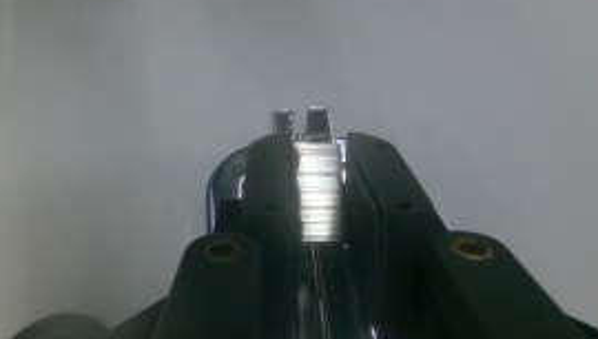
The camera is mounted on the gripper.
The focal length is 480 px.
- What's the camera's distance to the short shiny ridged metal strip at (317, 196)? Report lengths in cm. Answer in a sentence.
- Measured from the camera, the short shiny ridged metal strip at (317, 196) is 9.2 cm away.
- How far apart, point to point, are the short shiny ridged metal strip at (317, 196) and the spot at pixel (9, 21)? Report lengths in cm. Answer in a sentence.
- The vector from the short shiny ridged metal strip at (317, 196) to the spot at pixel (9, 21) has a length of 16.3 cm.
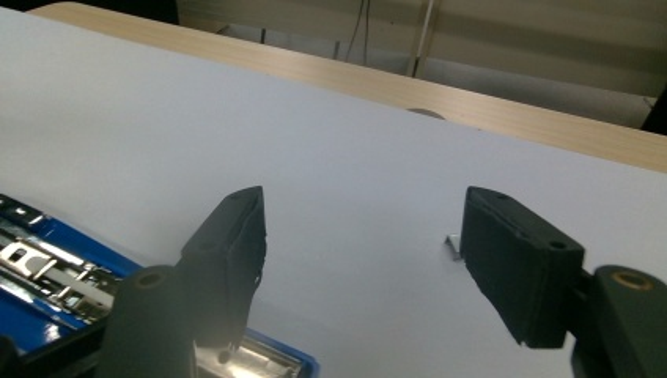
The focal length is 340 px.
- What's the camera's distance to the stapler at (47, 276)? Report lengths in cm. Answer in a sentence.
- Measured from the camera, the stapler at (47, 276) is 14.9 cm away.
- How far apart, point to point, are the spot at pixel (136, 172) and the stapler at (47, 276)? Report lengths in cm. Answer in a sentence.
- The vector from the spot at pixel (136, 172) to the stapler at (47, 276) has a length of 9.3 cm.
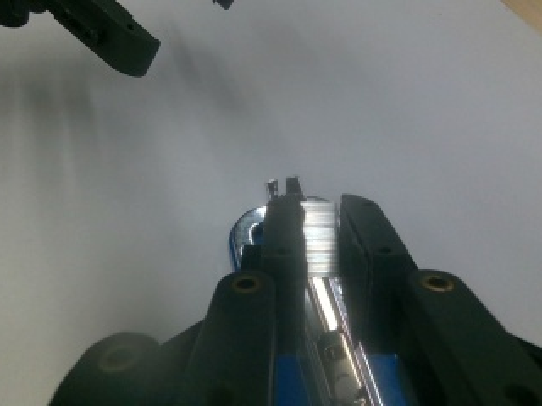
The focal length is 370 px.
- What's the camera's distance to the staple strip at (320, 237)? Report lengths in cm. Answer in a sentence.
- Measured from the camera, the staple strip at (320, 237) is 9.3 cm away.
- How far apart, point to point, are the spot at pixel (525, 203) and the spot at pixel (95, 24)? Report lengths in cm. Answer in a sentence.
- The vector from the spot at pixel (525, 203) to the spot at pixel (95, 24) has a length of 22.2 cm.
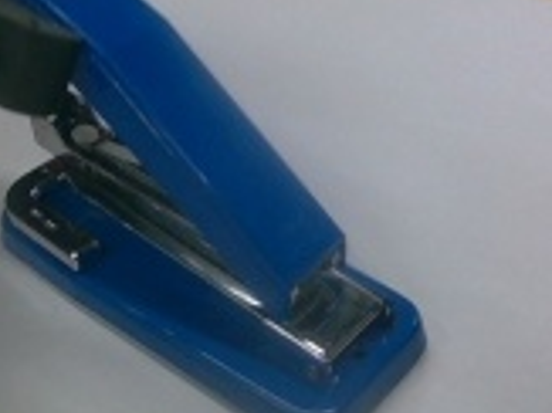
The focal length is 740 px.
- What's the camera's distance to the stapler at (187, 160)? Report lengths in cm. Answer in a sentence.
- Measured from the camera, the stapler at (187, 160) is 17.4 cm away.
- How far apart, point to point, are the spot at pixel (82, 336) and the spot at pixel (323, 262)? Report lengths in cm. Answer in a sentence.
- The vector from the spot at pixel (82, 336) to the spot at pixel (323, 262) has a length of 7.4 cm.
